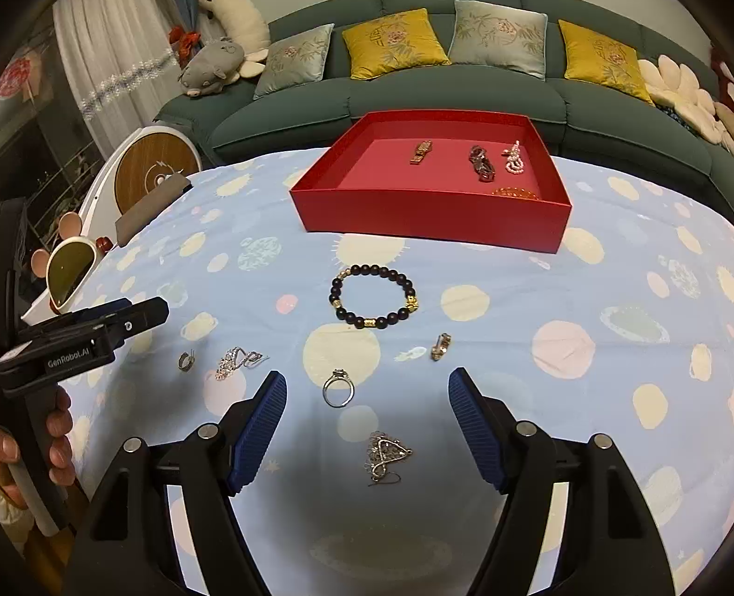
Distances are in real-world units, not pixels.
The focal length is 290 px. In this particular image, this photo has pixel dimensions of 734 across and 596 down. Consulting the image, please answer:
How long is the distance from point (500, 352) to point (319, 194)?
0.622 feet

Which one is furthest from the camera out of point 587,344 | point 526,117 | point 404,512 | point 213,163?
point 213,163

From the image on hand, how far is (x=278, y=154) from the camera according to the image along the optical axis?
0.453 m

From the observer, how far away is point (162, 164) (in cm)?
88.3

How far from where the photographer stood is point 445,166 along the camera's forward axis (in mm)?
315

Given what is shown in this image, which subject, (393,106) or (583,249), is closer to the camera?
(583,249)

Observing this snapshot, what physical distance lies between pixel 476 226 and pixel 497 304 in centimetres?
6.6

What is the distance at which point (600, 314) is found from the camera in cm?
15.8

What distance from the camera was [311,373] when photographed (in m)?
0.183

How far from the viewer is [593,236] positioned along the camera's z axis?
7.98 inches

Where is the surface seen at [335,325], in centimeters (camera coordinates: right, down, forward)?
(-2.3, 2.0, 20.4)

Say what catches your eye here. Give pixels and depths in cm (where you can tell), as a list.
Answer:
- orange bracelet (517,193)
- hook (387,455): 14.1 cm
- small gold earring (441,347): 17.3 cm
- pearl strand (515,158)
- red tray (431,218): 21.9 cm
- stone (339,389): 17.3 cm

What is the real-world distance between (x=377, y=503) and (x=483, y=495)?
0.057 m

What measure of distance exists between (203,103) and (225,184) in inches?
40.68

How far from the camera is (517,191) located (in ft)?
0.818

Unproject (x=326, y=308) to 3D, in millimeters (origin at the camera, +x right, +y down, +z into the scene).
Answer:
(-31, 8, 216)

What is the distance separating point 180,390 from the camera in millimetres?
192

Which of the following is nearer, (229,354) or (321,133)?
(229,354)
